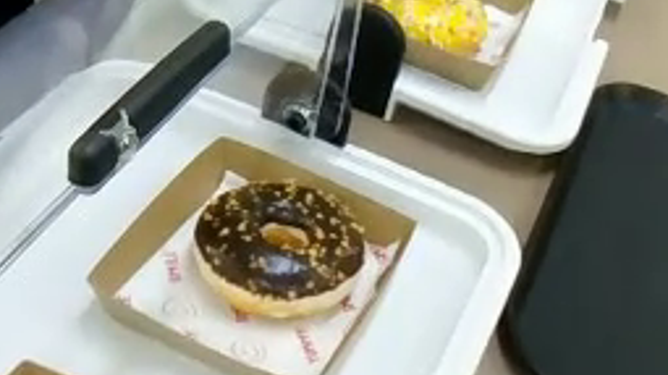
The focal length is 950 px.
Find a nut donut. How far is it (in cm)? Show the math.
Pixel: (278, 245)
Edge pixels: (195, 250), (365, 250)
Span in the image = 365 - 195 = 170 px
True span ≈ 9.3 cm
Depth = focal length * true span / span in the image = 950 * 9.3 / 170 = 52.0 cm
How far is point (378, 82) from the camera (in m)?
0.63
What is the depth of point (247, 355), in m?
0.49
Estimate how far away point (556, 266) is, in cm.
56.8
